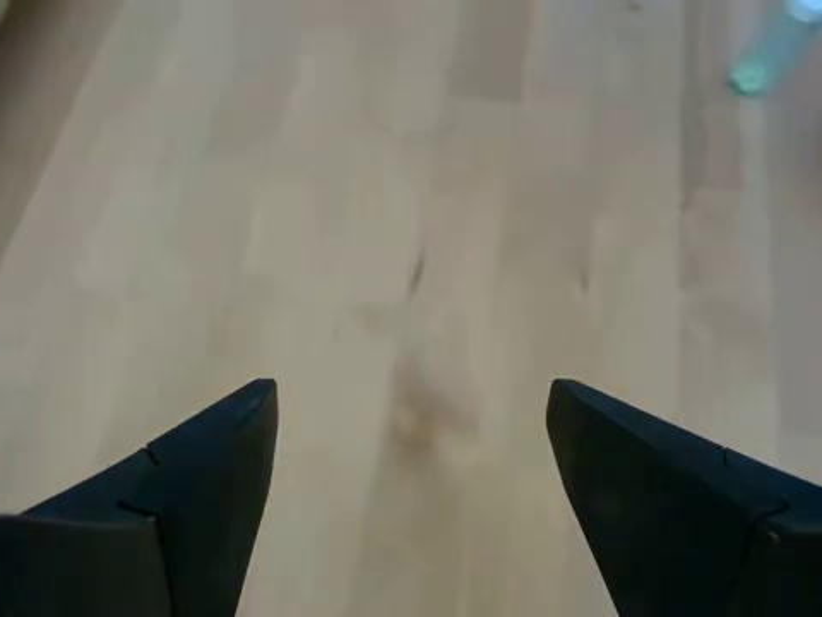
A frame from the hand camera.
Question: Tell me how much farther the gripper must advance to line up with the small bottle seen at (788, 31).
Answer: 9.0 inches.

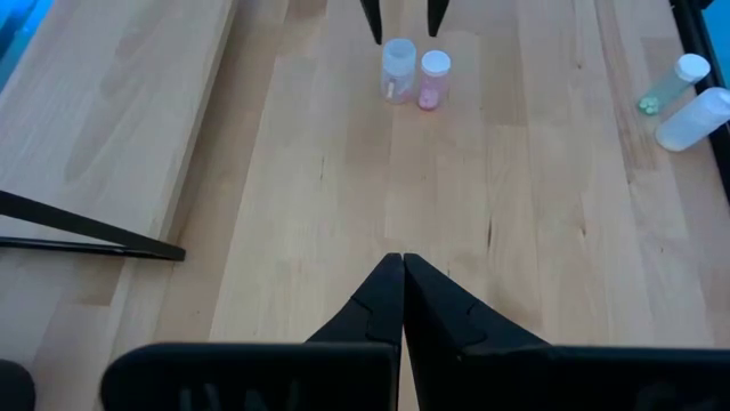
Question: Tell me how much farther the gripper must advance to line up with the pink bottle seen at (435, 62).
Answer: 10.7 inches.

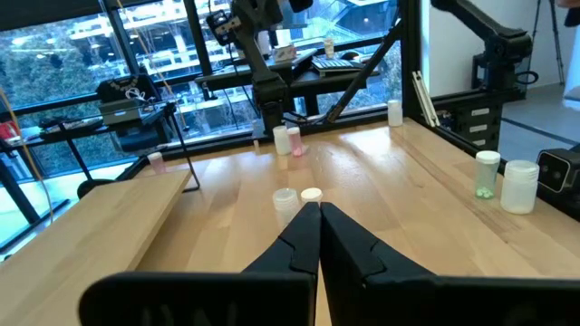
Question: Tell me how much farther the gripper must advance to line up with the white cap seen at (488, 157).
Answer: 10.3 inches.

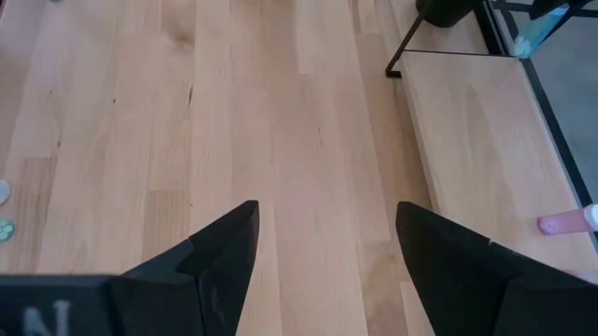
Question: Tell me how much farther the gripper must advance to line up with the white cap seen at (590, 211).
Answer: 6.9 inches.

